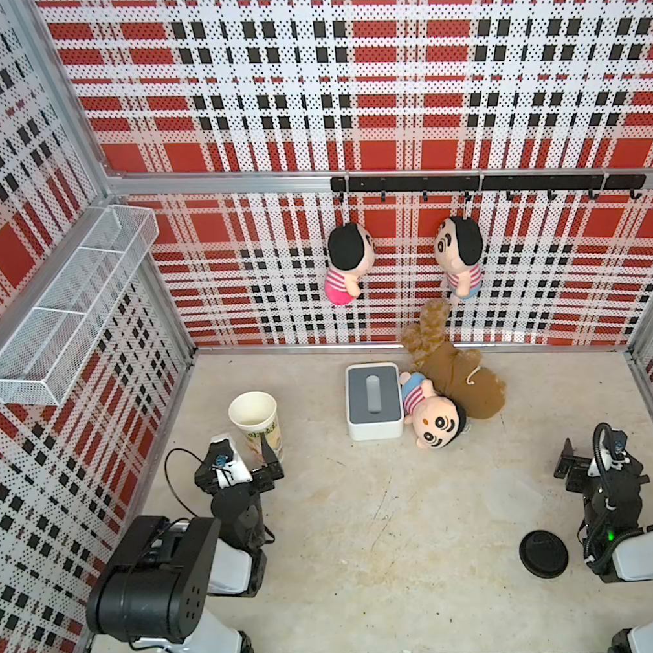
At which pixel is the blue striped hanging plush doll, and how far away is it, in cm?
(458, 243), 93.4 cm
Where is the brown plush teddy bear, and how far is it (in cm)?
(453, 371), 103.5 cm
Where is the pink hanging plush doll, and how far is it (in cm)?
(349, 250), 95.9 cm
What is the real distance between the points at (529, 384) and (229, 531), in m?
0.785
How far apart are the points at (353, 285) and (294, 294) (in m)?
0.228
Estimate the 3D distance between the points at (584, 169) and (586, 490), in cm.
61.3
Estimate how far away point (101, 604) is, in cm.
45.4
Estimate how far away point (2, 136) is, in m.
0.696
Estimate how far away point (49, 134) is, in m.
0.795
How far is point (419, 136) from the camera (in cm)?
86.9
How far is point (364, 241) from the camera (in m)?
0.946
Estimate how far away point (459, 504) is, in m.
0.964
